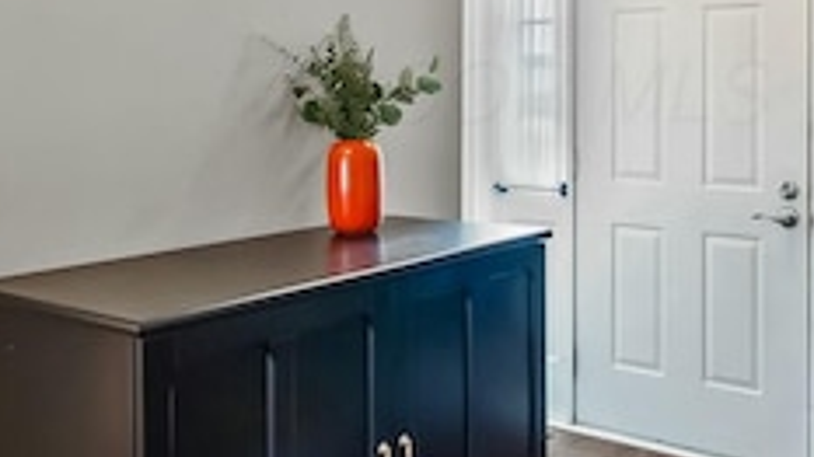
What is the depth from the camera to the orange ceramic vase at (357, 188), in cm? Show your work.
Edge pixels: (353, 138), (353, 237)
Physical span across the view ≈ 21.5 cm
Apparent span = 237 - 138 = 99 px
Focal length ≈ 1000 px
Distance = focal length × physical span / apparent span = 1000 × 21.5 / 99 = 217.2 cm
